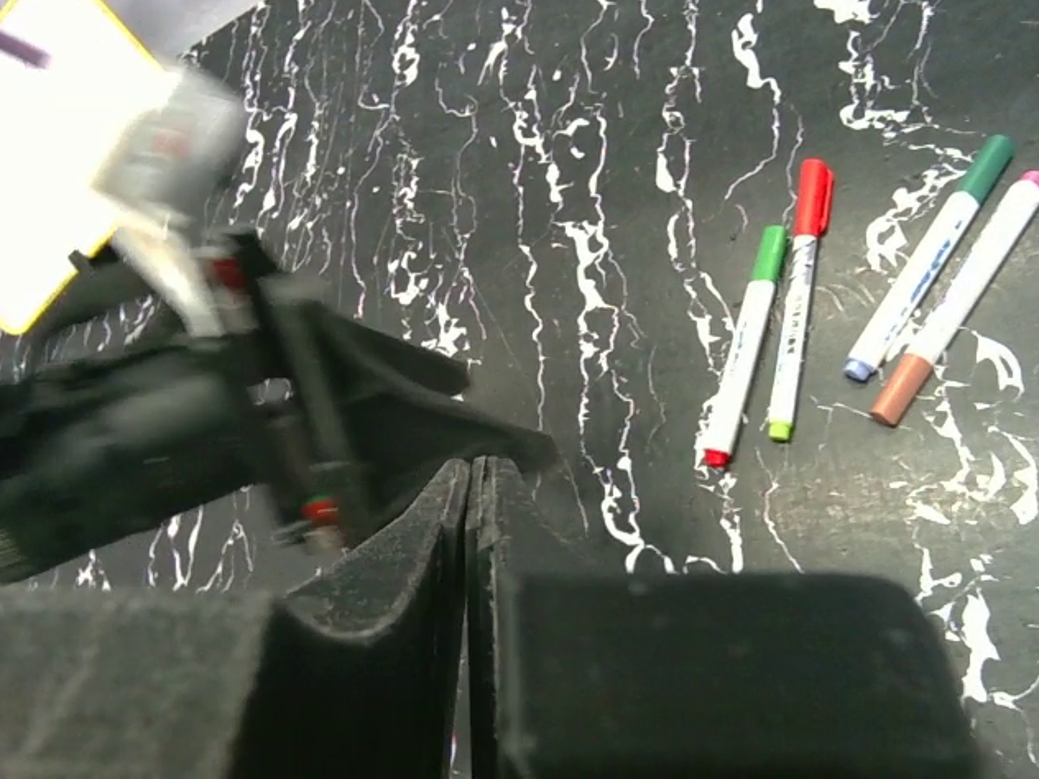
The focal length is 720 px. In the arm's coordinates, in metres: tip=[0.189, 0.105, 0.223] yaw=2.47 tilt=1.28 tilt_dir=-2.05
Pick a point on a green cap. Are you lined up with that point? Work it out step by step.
Green cap: at (990, 161)
Where the gripper would land, going straight down: (735, 566)
Offset right in the picture ≈ 0.133 m
Offset up in the picture ≈ 0.163 m
Picture right, in the arm's axes = (cos(yaw), sin(yaw)) = (cos(2.47), sin(2.47)) = (-0.783, 0.622)
Picture up, in the arm's axes = (-sin(yaw), cos(yaw)) = (-0.622, -0.783)
Move = offset right * picture right + offset up * picture up = 0.133 * (-0.783, 0.622) + 0.163 * (-0.622, -0.783) = (-0.206, -0.045) m
Target = tip + move = (0.189, 0.105) + (-0.206, -0.045) = (-0.017, 0.060) m
Length of the move = sqrt((-0.206)^2 + (-0.045)^2) = 0.211 m
Lined up (within 0.02 m)? 0.211 >= 0.02, so no
